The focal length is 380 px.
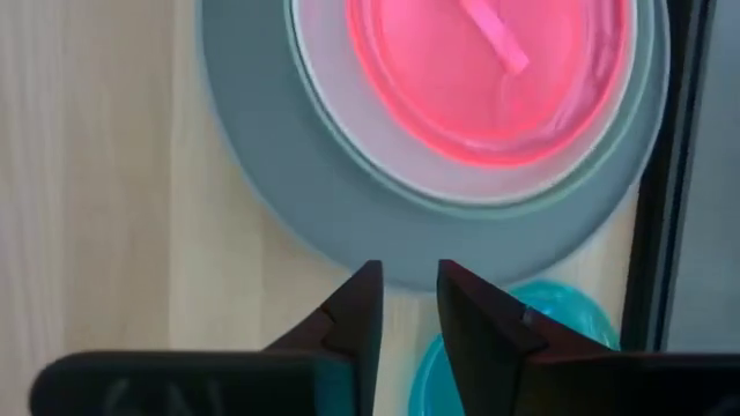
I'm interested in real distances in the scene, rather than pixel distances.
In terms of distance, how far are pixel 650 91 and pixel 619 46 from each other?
0.051 metres

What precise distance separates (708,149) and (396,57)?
261 mm

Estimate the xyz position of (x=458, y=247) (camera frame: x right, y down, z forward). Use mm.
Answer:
(52, 22, 220)

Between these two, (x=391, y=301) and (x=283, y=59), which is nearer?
(x=283, y=59)

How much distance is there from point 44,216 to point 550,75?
0.878 feet

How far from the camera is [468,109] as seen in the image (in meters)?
0.195

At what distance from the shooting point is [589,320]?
0.254 meters

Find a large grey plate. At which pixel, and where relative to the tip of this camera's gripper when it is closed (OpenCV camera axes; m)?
(310, 187), offset (-0.041, -0.030, 0.082)

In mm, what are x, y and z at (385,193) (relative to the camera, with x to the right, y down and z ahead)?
(8, -9, 204)

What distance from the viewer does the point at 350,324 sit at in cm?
6.7

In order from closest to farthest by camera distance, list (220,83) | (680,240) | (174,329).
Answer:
(220,83) → (174,329) → (680,240)

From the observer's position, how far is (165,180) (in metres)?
0.188

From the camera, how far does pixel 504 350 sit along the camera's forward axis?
2.48 inches

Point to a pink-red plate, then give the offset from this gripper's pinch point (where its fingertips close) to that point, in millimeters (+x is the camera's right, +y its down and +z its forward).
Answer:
[486,69], offset (51, -93, 90)

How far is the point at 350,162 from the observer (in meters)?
0.195

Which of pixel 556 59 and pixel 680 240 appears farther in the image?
pixel 680 240

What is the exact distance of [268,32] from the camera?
0.174 meters

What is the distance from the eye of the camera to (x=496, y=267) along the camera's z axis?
226 mm

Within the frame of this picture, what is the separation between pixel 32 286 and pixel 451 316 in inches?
8.03
